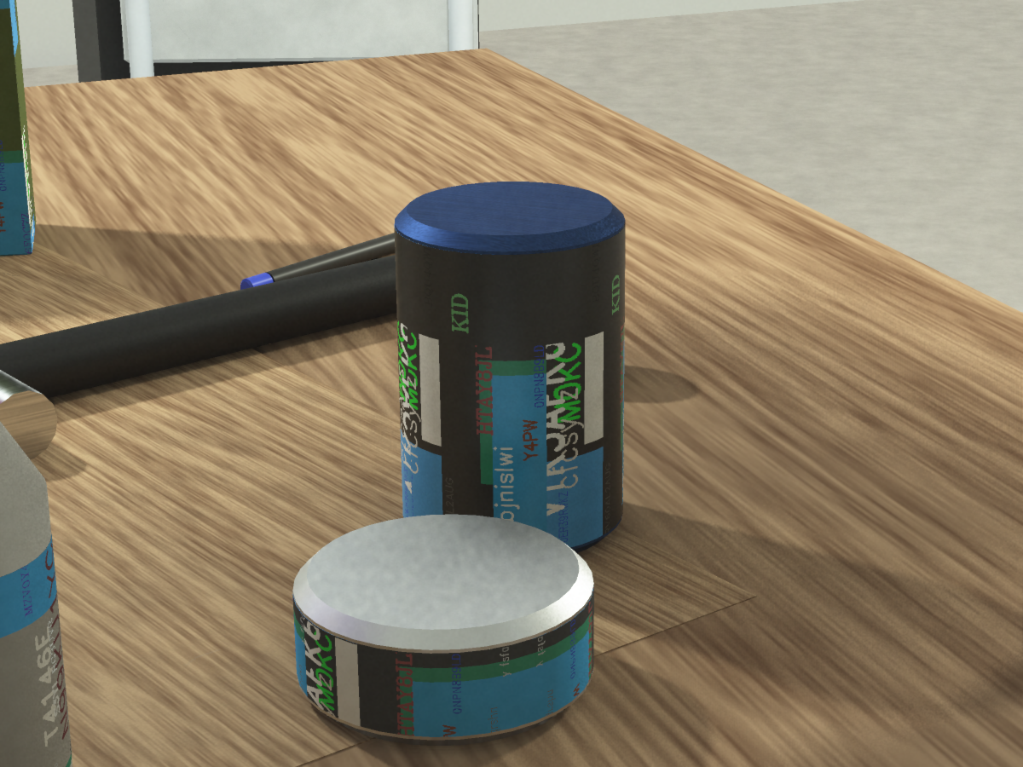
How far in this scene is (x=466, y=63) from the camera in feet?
4.78

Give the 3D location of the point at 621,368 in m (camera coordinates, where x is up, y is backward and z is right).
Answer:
(0.005, -0.688, 0.036)

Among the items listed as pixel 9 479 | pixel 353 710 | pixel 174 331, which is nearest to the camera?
pixel 9 479

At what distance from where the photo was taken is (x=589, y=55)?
5.27 meters

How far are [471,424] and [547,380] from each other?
0.03 m

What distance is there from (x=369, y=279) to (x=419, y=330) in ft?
0.80

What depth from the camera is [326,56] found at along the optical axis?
8.252 ft

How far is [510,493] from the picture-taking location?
672mm

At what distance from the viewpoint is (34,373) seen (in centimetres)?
81.5

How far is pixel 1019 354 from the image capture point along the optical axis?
2.869ft

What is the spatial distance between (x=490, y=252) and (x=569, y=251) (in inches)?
0.96

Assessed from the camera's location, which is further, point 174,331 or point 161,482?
point 174,331

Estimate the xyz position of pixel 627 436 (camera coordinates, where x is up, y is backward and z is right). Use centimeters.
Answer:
(-2.0, -79.1, 4.3)

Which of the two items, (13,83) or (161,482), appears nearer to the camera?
(161,482)

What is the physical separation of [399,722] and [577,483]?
134 mm

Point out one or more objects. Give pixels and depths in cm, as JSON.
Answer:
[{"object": "can", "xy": [513, 356], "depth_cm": 65.7}]

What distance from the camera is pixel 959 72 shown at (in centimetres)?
503.2

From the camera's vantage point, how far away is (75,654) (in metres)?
0.63
